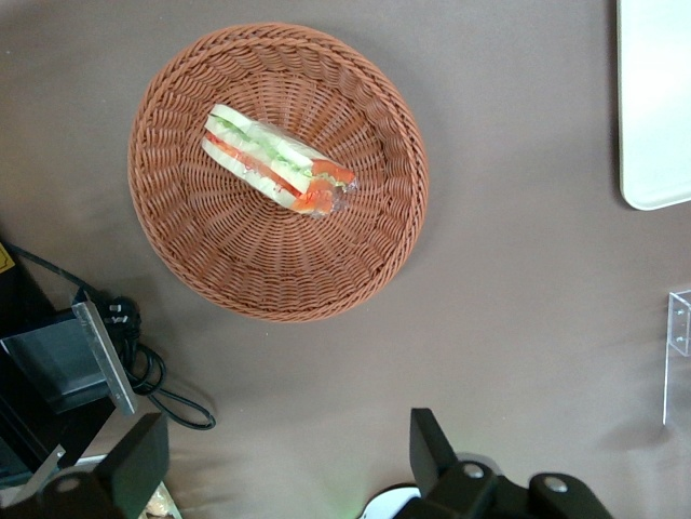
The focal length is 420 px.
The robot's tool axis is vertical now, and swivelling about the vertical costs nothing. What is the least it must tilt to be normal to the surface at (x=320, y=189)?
68°.
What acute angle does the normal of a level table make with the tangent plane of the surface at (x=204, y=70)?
26°.
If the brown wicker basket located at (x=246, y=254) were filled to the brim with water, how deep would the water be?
4.2cm.
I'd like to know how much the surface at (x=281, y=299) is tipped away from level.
60°.
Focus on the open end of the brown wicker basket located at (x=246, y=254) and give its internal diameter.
27.5cm.
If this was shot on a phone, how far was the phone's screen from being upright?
67°.
